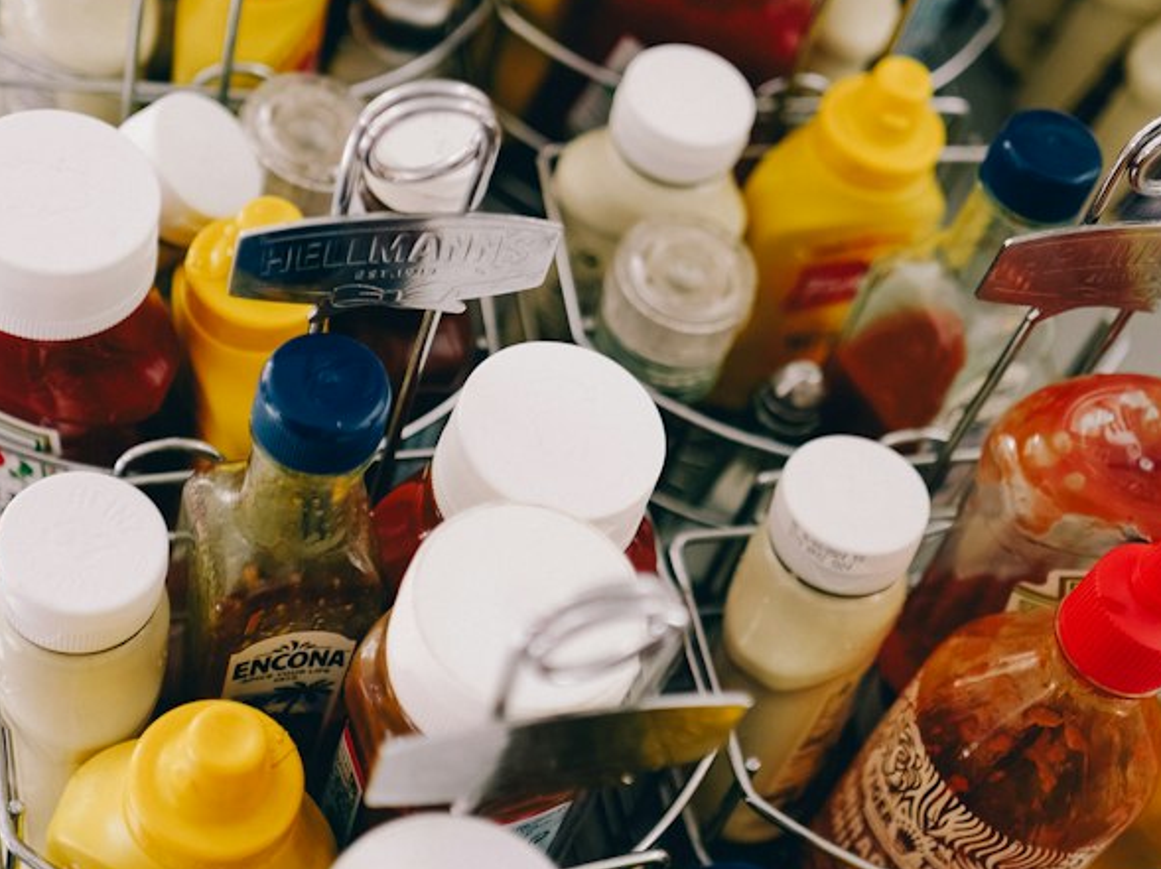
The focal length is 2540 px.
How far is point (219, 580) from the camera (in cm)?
64.0
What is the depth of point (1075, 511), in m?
0.691
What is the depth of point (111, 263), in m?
0.629
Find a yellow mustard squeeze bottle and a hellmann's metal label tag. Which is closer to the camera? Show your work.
Yellow mustard squeeze bottle: pixel (180, 868), depth ≈ 59.3 cm
Hellmann's metal label tag: pixel (550, 753), depth ≈ 52.5 cm
Compare the depths: 52.5 < 59.3
Closer to the camera: hellmann's metal label tag
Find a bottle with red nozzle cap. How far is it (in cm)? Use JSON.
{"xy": [1016, 755], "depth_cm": 65.2}
